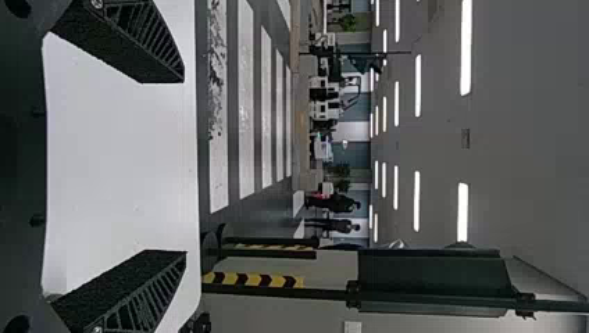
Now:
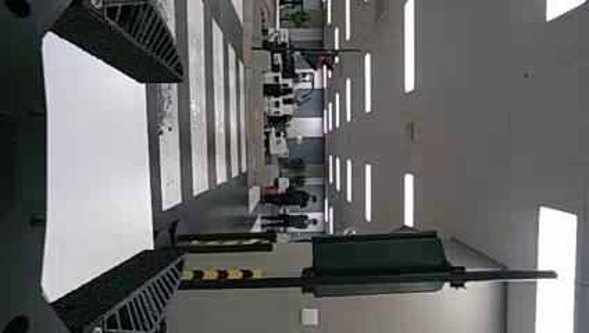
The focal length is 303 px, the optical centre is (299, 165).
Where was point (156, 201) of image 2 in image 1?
[204, 204]
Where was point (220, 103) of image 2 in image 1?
[267, 108]
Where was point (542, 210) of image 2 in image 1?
out of view
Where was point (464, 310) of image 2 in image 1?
out of view
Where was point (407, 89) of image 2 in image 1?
[463, 92]
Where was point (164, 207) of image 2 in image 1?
[212, 210]
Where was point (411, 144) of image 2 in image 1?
[467, 152]
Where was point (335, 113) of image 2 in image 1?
[382, 117]
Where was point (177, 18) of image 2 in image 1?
[228, 26]
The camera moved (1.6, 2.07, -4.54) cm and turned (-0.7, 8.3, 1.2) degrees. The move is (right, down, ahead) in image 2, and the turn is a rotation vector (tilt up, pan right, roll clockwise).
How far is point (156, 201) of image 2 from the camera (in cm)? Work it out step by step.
In image 1: (204, 204)
Lens distortion: small
Without the rotation = (204, 204) rotated by (0.7, -8.3, -1.2) degrees = (154, 205)
Parallax in y = 205 - 201 = 4 px, too small to triangulate
Depth ~ 233.8 cm
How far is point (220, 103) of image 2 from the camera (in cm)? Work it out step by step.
In image 1: (267, 108)
Lens distortion: small
Without the rotation = (267, 108) rotated by (0.7, -8.3, -1.2) degrees = (220, 104)
Parallax in y = 104 - 103 = 1 px, too small to triangulate
Depth ~ 434.8 cm
